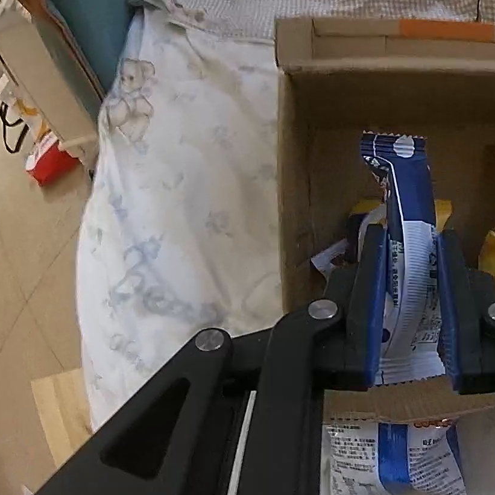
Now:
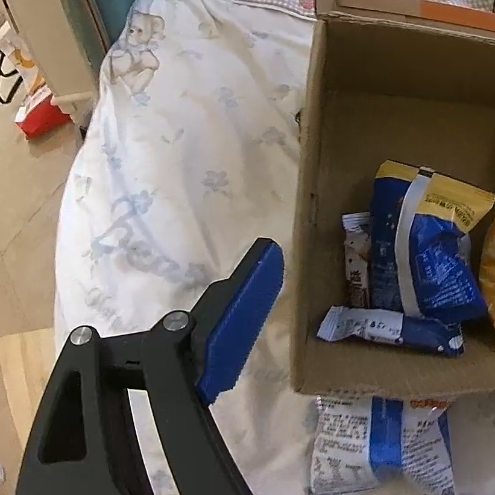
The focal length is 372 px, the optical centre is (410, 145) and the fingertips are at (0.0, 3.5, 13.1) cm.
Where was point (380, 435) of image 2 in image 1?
[388, 455]
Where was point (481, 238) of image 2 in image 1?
[474, 260]
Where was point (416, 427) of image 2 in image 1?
[421, 445]
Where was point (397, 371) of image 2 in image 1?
[397, 396]
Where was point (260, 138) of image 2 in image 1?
[255, 175]
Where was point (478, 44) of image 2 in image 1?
[448, 74]
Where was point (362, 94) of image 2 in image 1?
[343, 130]
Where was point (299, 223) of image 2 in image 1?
[285, 267]
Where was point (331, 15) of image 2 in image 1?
[292, 68]
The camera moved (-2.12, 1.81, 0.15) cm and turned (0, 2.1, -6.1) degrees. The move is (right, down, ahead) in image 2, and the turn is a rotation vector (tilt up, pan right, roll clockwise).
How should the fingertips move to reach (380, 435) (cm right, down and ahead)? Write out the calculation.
In image 1: (388, 455)
Lens distortion: too large to triangulate
Estimated depth ≈ 15.6 cm
Right of the camera ≈ -1.6 cm
Down from the camera ≈ 15.8 cm
Offset = (right, down, depth) − fingertips = (-1.6, 15.8, 15.6) − (0.0, 3.5, 13.1) = (-1.6, 12.3, 2.5) cm
Would closing now pinch that exact spot? no
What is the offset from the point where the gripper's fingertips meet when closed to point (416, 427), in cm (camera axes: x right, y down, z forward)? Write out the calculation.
In image 1: (421, 445)
Lens distortion: too large to triangulate
Estimated depth ≈ 16.3 cm
Right of the camera ≈ 0.3 cm
Down from the camera ≈ 15.7 cm
Offset = (right, down, depth) − fingertips = (0.3, 15.7, 16.3) − (0.0, 3.5, 13.1) = (0.3, 12.2, 3.2) cm
Would closing now pinch that exact spot? no
